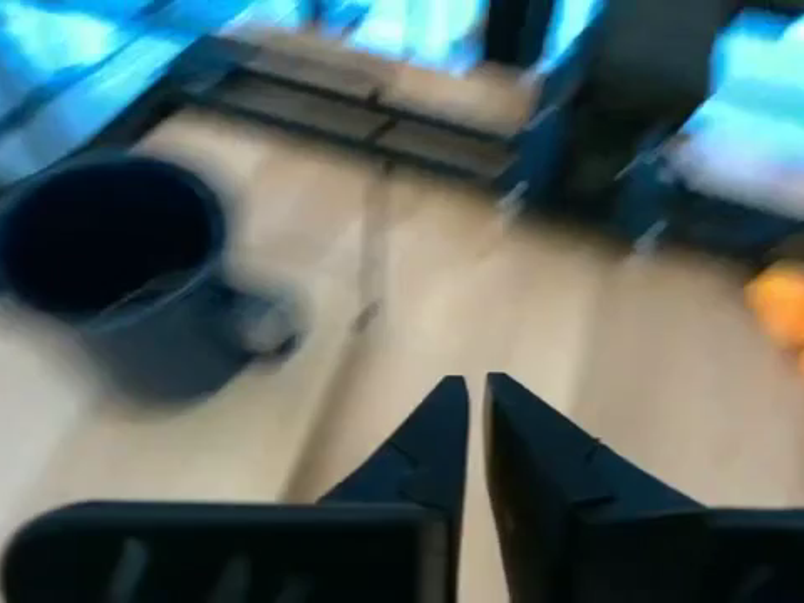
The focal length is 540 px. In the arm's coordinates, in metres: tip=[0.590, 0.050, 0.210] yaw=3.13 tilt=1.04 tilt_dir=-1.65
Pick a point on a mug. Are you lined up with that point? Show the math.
Mug: pixel (113, 275)
Where the gripper would land if lowered straight down: below the picture
Offset right in the picture ≈ -0.165 m
Offset up in the picture ≈ 0.140 m
Picture right, in the arm's axes = (cos(yaw), sin(yaw)) = (cos(3.13), sin(3.13)) = (-1.000, 0.012)
Picture up, in the arm's axes = (-sin(yaw), cos(yaw)) = (-0.012, -1.000)
Move = offset right × picture right + offset up × picture up = -0.165 × (-1.000, 0.012) + 0.140 × (-0.012, -1.000) = (0.163, -0.142) m
New position = tip + move = (0.590, 0.050) + (0.163, -0.142) = (0.753, -0.092) m
Length of the move = √(0.163² + (-0.142)²) = 0.216 m
Lined up (within 0.02 m)? 0.216 ≥ 0.02, so no
